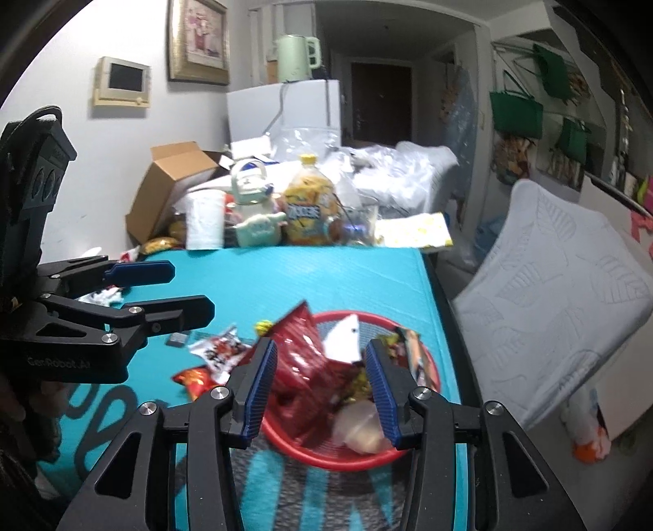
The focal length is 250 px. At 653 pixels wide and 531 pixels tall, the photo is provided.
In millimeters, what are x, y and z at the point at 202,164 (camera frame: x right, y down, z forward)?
(-336, -324, 604)

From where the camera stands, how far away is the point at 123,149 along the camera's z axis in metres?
0.474

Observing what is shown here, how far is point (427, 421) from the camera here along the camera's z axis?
0.205ft

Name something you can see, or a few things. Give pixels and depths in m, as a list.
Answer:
- basket [327, 458]: 0.159 m
- red bag [298, 368]: 0.198 m

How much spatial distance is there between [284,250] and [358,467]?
1.312 ft

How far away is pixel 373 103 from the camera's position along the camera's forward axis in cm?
303.1

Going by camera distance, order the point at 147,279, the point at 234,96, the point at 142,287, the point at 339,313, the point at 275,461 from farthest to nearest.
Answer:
the point at 234,96 → the point at 142,287 → the point at 339,313 → the point at 275,461 → the point at 147,279

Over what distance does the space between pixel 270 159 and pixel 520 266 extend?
29.39 inches

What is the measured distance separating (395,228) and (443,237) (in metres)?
0.106

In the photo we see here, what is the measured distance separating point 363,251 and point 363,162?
0.489 meters

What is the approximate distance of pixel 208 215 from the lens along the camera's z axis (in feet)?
1.588

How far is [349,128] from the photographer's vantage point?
10.815ft

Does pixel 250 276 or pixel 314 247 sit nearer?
pixel 250 276

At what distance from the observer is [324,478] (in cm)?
18.4

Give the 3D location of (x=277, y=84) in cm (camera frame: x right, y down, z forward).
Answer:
(-18.8, -82.9, 82.7)

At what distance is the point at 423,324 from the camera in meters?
0.331

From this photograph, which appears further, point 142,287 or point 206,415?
point 142,287

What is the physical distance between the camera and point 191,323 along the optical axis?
12.5 centimetres
